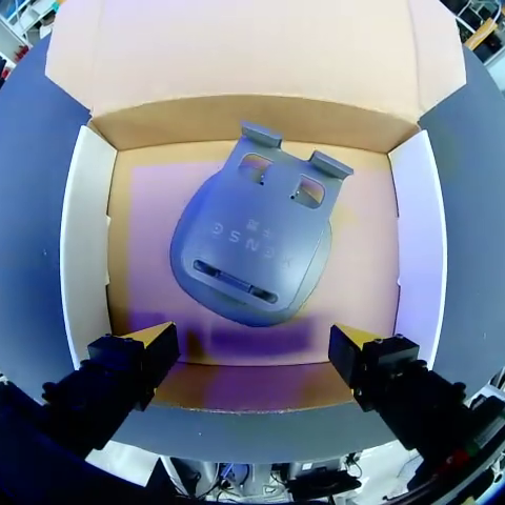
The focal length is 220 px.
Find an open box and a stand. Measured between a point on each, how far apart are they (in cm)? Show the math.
Open box: pixel (88, 242), depth ≈ 10.5 cm
Stand: pixel (250, 246), depth ≈ 9.8 cm
Difference across the image ≈ 9.6 cm
Depth difference = 10.5 - 9.8 = 0.7 cm
Total distance = sqrt(difference across the image^2 + depth difference^2) = sqrt(9.6^2 + 0.7^2) = 9.6 cm
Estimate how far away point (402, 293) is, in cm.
11.3
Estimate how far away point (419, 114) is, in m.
0.08
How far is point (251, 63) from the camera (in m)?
0.07
